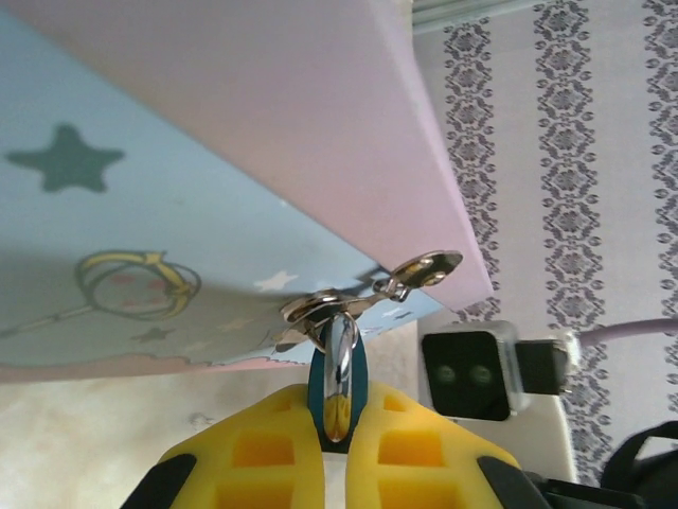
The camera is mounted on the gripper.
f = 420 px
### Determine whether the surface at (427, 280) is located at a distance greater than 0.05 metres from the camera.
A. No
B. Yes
B

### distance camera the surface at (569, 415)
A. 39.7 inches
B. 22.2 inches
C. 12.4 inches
B

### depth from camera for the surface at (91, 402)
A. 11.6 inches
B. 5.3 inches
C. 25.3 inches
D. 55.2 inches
B

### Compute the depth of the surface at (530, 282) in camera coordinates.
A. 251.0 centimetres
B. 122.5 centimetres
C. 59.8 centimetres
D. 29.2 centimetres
C

